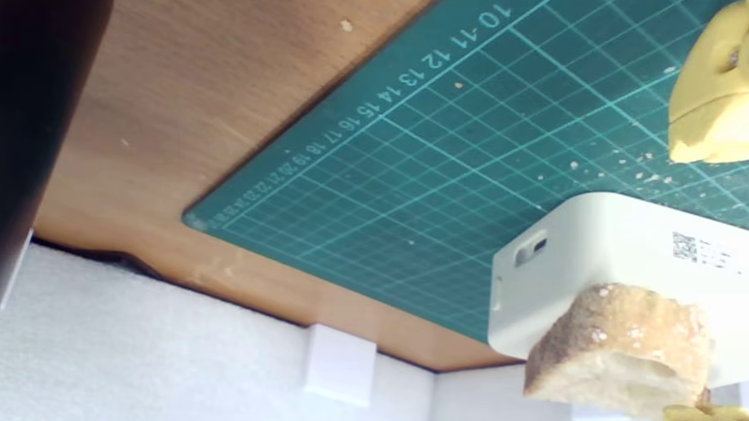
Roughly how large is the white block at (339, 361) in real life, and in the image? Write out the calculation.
True size ≈ 6.8 cm
Opposite edges: (333, 398), (344, 332)
Size in the image = √((344 - 333)² + (398 - 332)²) = 67 px
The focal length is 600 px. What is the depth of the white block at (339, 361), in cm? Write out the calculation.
Distance from the camera = focal length × true size / size in the image = 600 × 6.8 / 67 = 60.9 cm
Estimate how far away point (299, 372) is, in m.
0.598
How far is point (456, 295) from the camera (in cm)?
47.2
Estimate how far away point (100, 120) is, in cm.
33.1
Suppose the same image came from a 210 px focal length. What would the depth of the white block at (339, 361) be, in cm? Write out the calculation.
Distance from the camera = focal length × true size / size in the image = 210 × 6.8 / 67 = 21.3 cm
